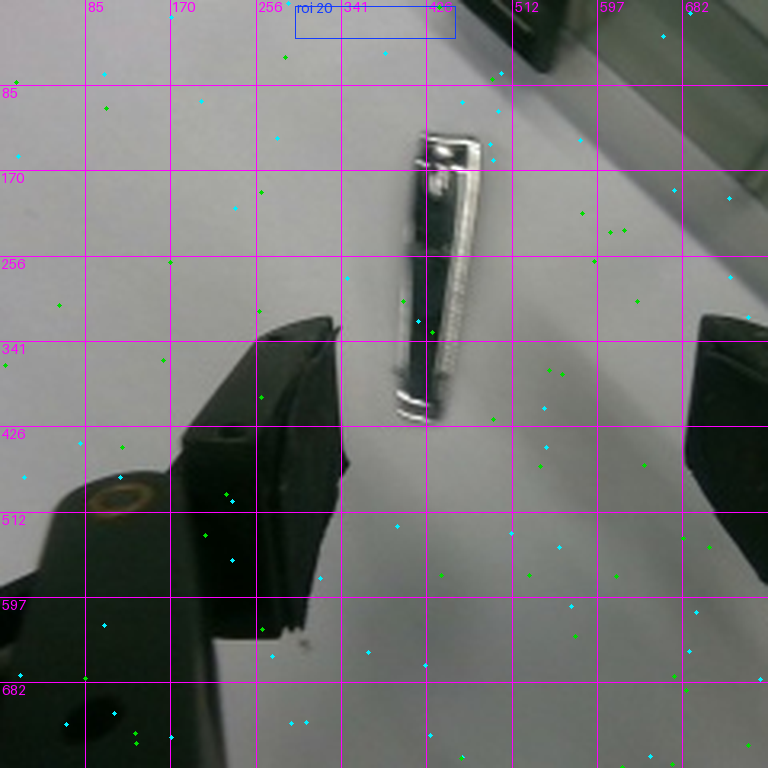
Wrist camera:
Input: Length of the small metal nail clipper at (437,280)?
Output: about 5.8 cm
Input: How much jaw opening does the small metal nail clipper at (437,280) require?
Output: about 1.1 cm
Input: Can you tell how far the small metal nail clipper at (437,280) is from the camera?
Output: about 13.6 cm
